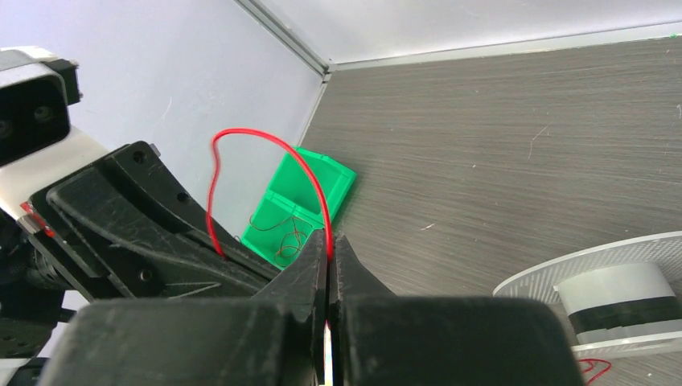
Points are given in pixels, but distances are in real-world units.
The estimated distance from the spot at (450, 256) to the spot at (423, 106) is 12 in.
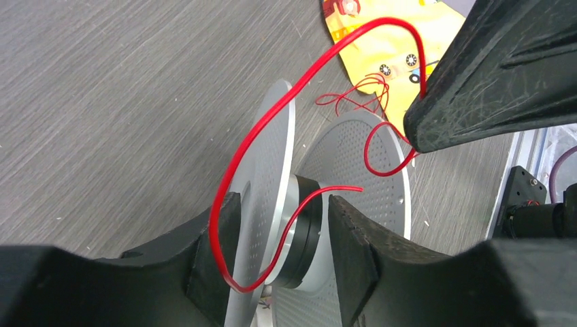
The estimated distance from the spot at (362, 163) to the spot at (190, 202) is 7 in.
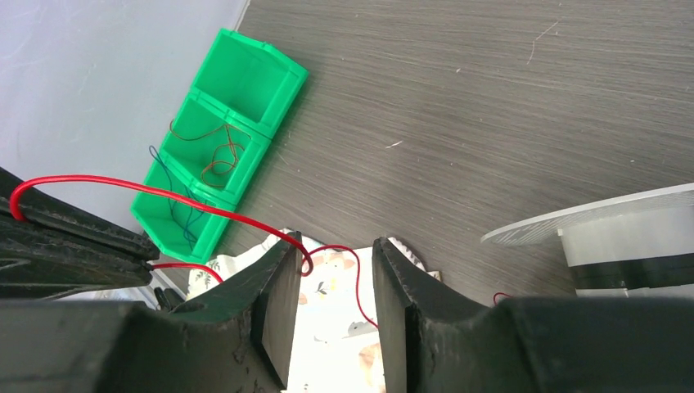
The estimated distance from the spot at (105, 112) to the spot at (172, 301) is 15 in.
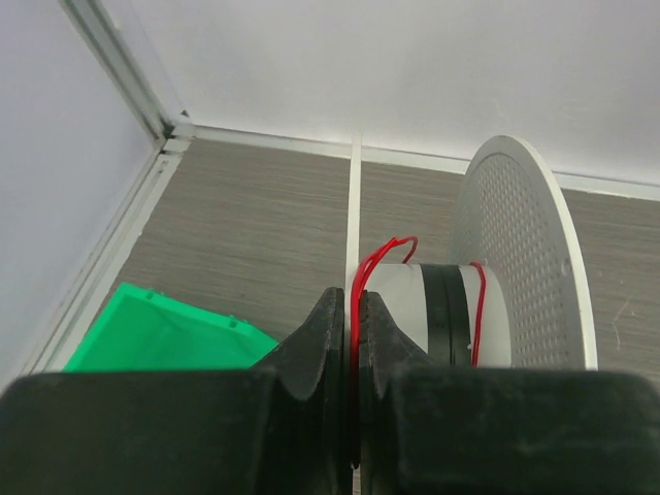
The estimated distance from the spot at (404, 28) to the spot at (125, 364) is 17 in.
